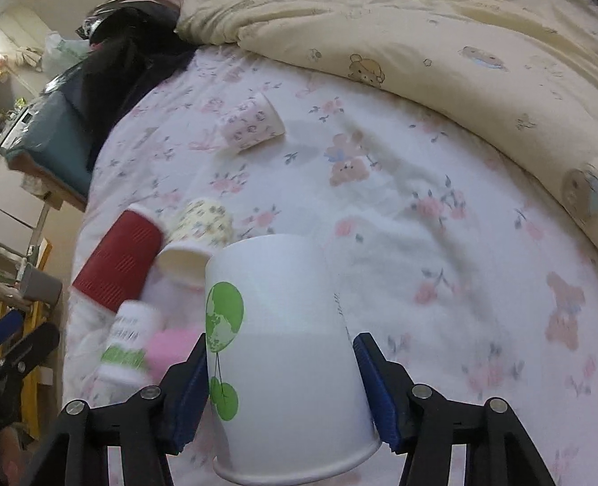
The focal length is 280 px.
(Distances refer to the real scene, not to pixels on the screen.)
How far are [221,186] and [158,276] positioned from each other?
13.6 centimetres

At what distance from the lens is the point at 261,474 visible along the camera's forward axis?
59 millimetres

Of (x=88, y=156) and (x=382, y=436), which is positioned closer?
(x=382, y=436)

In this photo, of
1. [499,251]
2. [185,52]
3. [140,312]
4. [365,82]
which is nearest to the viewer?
[499,251]

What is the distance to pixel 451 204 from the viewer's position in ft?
0.743

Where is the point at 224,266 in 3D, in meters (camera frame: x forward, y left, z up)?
(0.100, 0.028, -0.008)

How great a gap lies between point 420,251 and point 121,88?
822mm

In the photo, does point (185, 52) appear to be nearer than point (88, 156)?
No

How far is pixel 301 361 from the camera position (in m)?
0.079

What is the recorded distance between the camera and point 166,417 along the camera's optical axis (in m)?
0.061

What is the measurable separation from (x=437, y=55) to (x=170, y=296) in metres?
0.403

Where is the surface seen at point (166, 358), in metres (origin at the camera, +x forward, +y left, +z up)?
(0.193, 0.108, -0.093)

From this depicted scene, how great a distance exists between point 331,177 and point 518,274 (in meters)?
0.212

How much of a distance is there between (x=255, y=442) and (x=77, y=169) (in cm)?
60.9

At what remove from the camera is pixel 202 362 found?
0.293 ft

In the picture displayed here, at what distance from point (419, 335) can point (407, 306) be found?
27mm

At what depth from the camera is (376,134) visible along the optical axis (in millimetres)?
290

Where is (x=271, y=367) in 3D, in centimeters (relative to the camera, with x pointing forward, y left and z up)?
(7.7, 0.8, -3.7)

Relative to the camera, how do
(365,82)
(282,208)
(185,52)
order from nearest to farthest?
(282,208), (365,82), (185,52)

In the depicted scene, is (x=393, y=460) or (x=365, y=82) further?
(x=365, y=82)

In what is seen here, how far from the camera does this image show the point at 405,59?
9.82 inches

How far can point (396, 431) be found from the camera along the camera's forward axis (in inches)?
2.35

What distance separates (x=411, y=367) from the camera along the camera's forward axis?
0.621ft
